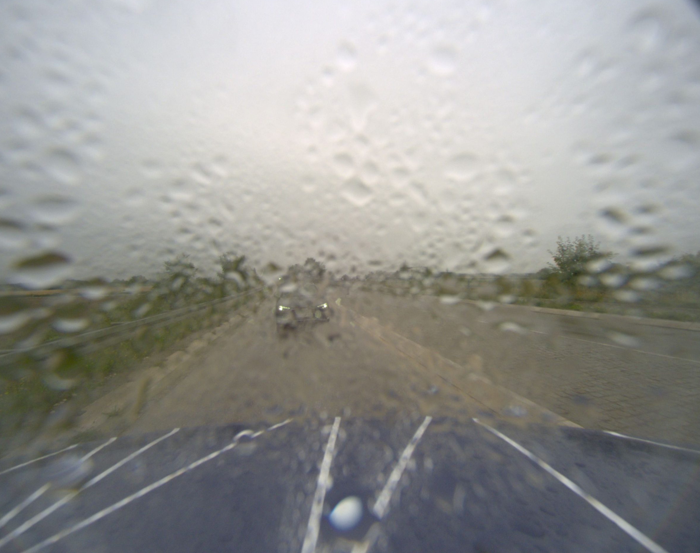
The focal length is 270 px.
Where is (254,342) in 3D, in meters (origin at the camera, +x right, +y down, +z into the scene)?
(-2.64, 1.82, 7.20)

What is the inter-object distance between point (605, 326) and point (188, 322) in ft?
44.5

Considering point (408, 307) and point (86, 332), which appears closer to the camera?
point (86, 332)

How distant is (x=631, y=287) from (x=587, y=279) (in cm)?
185

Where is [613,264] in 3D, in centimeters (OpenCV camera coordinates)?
(1514, -69, 1625)

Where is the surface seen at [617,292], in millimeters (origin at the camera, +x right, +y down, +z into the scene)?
(15037, 913, 15893)

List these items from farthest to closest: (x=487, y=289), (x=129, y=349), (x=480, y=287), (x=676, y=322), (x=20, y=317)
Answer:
(x=20, y=317) → (x=480, y=287) → (x=487, y=289) → (x=676, y=322) → (x=129, y=349)

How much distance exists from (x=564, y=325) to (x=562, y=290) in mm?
5383

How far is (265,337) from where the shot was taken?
789 cm

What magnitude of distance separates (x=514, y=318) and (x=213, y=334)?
521 inches

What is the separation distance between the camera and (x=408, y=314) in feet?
34.1

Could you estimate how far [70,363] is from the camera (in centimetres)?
338

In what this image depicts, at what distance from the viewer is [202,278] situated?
2072 centimetres

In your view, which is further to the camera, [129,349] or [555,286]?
[555,286]

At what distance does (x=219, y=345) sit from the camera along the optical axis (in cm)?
696

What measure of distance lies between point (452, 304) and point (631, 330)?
31.3 feet

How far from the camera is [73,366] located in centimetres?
336

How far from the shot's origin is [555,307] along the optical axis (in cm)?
1171

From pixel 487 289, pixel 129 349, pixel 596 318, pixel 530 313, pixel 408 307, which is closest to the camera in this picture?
pixel 129 349

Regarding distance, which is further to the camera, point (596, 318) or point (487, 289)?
point (487, 289)

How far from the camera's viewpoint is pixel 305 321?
332 inches

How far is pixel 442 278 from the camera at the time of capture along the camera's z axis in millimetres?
24711

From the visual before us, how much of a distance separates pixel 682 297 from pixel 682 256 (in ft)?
20.3
